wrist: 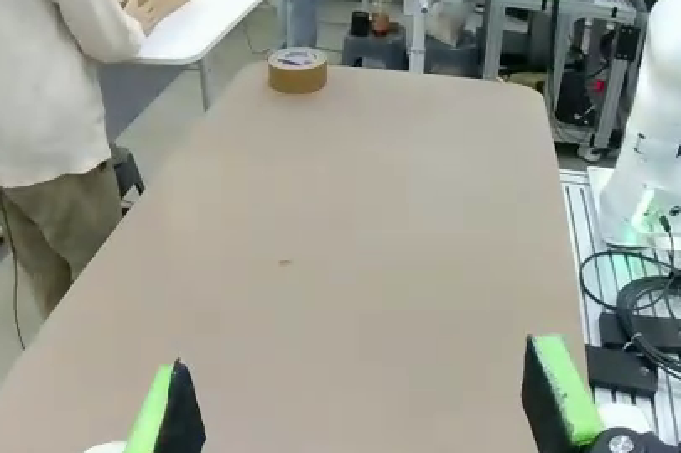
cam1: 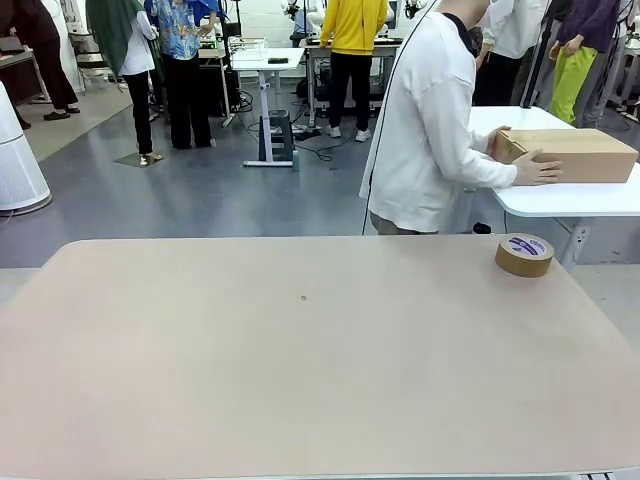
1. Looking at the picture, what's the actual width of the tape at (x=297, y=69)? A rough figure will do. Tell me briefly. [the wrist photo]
roughly 111 millimeters
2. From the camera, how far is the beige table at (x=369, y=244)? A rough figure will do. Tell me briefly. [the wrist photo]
Depth: 758 millimeters.
